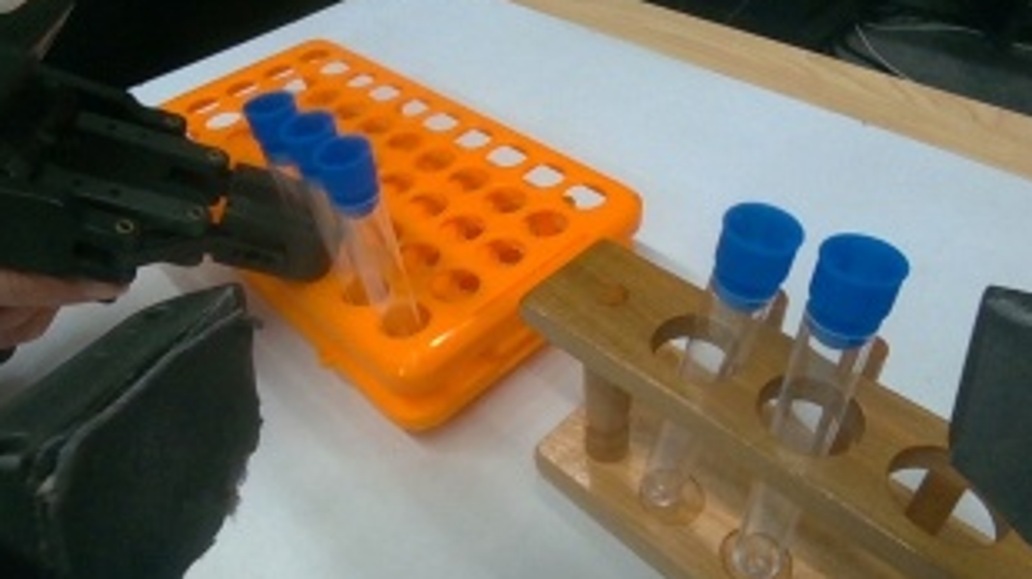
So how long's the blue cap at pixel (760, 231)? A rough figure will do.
about 0.02 metres

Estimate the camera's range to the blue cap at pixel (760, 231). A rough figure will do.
about 0.15 metres

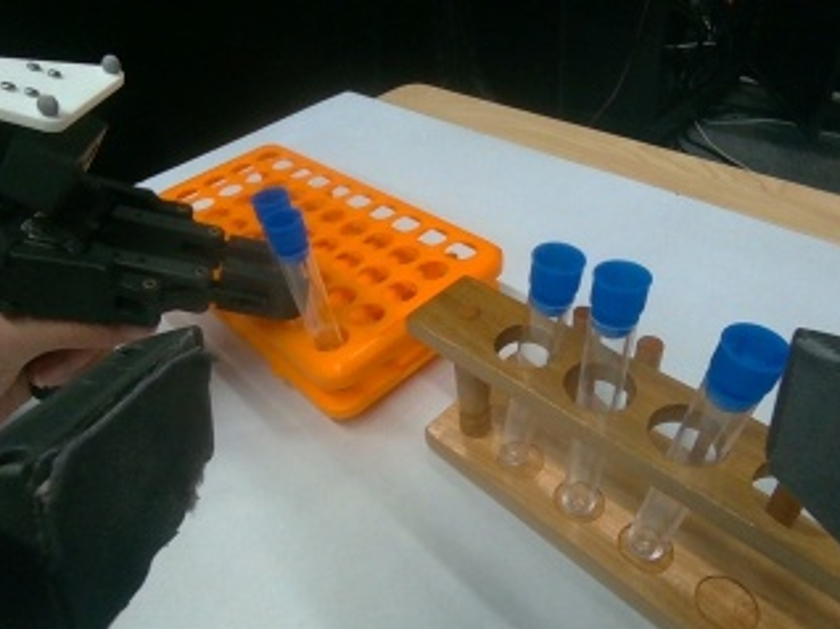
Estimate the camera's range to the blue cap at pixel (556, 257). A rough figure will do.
about 0.17 metres

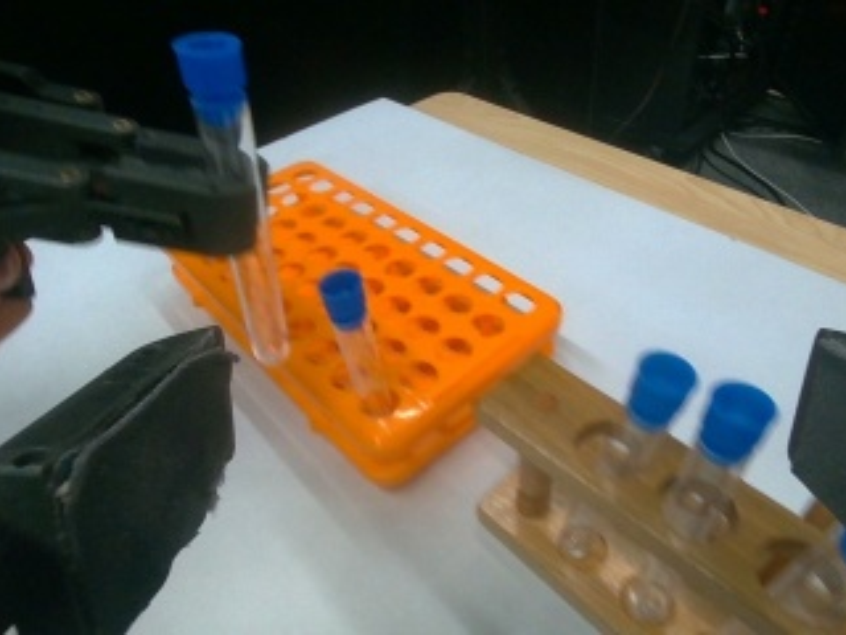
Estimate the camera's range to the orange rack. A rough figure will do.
about 0.29 metres

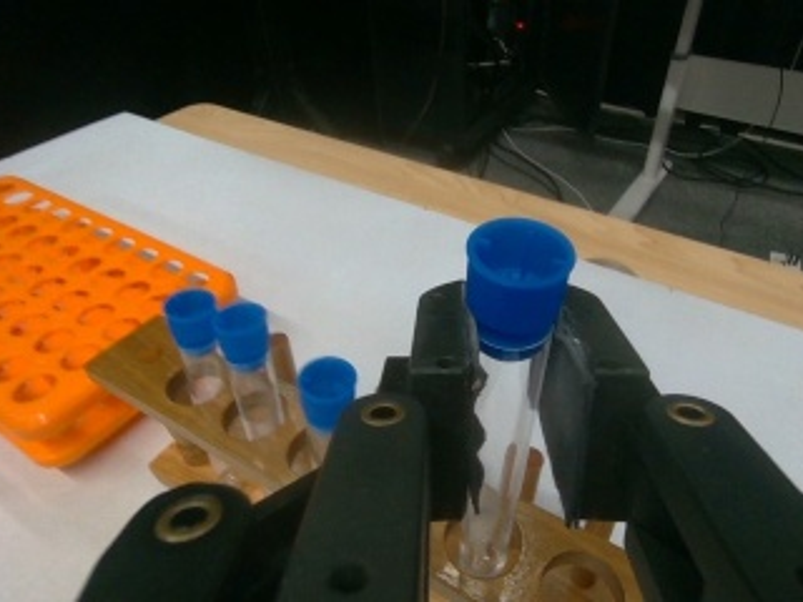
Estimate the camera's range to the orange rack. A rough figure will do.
about 0.31 metres

